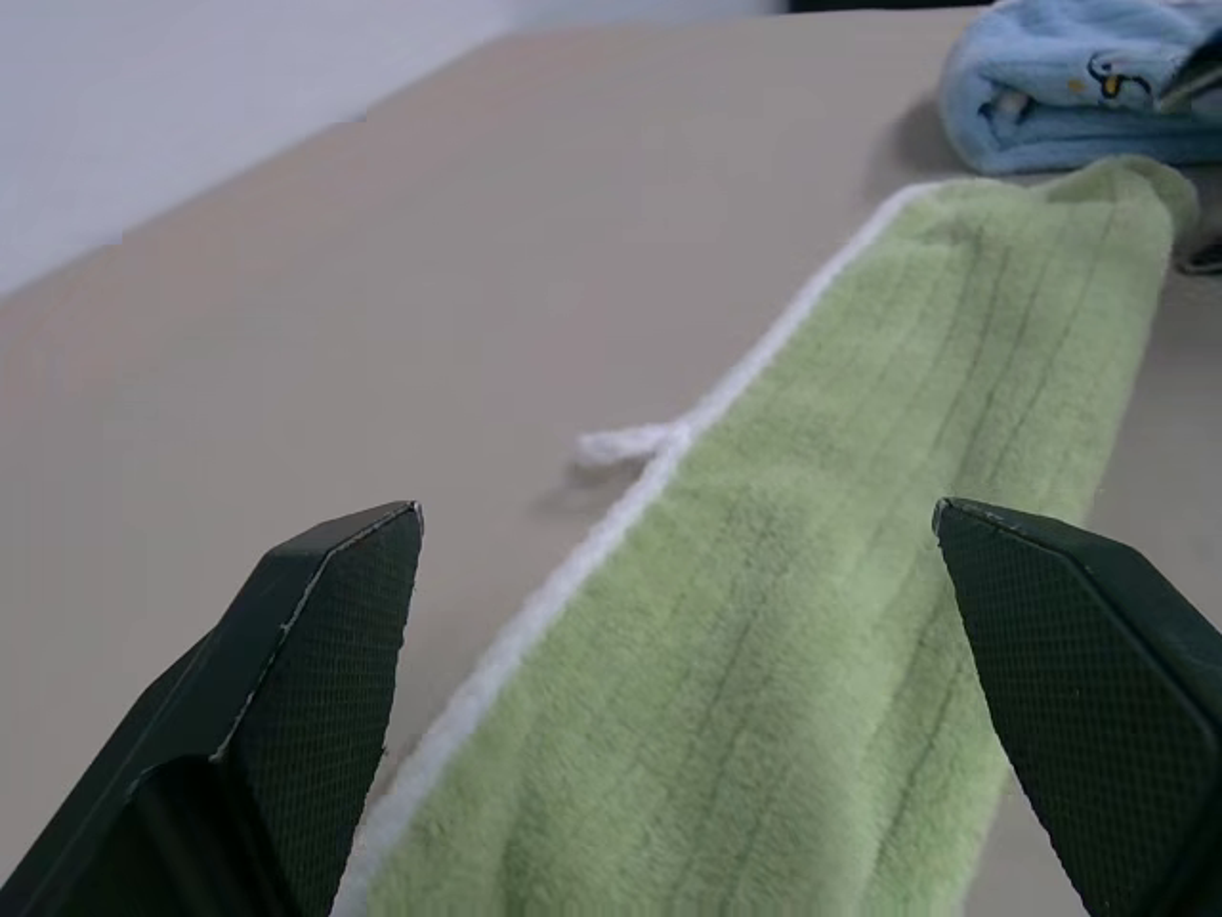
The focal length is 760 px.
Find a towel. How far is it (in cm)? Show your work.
Location: (1054, 85)
Edge pixels: (940, 86), (1163, 86)
Apparent size = 1163 − 940 = 223 px
Actual size ≈ 8.7 cm
Depth = focal length × actual size / apparent size = 760 × 8.7 / 223 = 29.7 cm
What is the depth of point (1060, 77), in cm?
27.7
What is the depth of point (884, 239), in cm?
27.5
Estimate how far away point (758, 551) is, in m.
0.171
